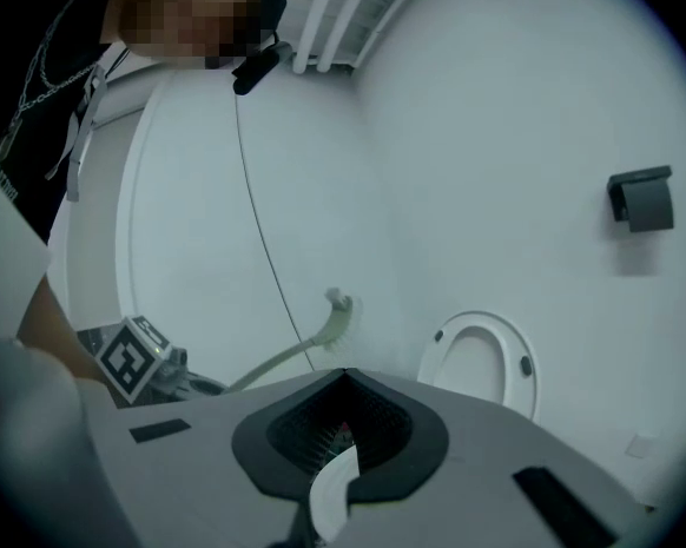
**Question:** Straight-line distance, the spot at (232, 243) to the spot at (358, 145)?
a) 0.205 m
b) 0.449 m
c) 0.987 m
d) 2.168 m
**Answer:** c

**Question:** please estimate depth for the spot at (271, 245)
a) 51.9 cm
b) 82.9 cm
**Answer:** b

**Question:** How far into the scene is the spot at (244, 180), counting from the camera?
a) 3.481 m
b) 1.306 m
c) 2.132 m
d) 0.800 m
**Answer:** d

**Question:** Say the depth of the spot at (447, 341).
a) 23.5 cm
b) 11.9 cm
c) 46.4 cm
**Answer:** c

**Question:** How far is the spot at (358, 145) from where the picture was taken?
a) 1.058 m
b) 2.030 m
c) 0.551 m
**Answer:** a

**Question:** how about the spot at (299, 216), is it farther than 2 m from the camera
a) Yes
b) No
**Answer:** b

